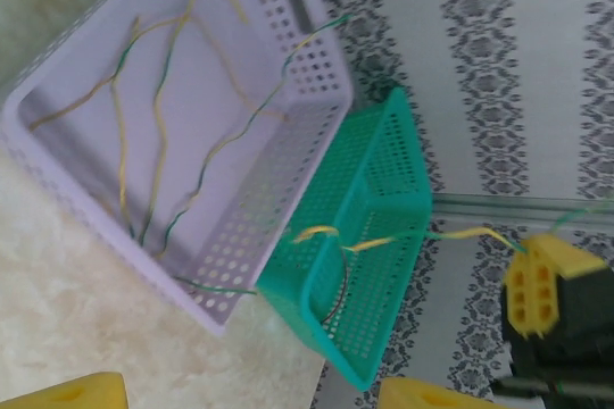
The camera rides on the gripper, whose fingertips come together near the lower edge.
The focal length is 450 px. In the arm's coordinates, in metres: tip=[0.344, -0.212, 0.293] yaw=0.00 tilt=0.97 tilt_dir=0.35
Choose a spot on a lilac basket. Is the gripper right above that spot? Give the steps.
Lilac basket: at (287, 173)
Spot straight below the gripper: left of the picture
Gap right in the picture ≈ 0.351 m
Gap up in the picture ≈ 0.035 m
Picture right, in the arm's axes = (cos(yaw), sin(yaw)) = (cos(0.00), sin(0.00)) = (1.000, 0.000)
Picture up, in the arm's axes = (-sin(yaw), cos(yaw)) = (0.000, 1.000)
Move = gap right · picture right + gap up · picture up = 0.351 · (1.000, 0.000) + 0.035 · (0.000, 1.000) = (0.351, 0.035) m
New position = tip + move = (0.344, -0.212) + (0.351, 0.035) = (0.695, -0.177) m
Distance to move = √(0.351² + 0.035²) = 0.353 m
Lined up (within 0.02 m)? 0.353 ≥ 0.02, so no
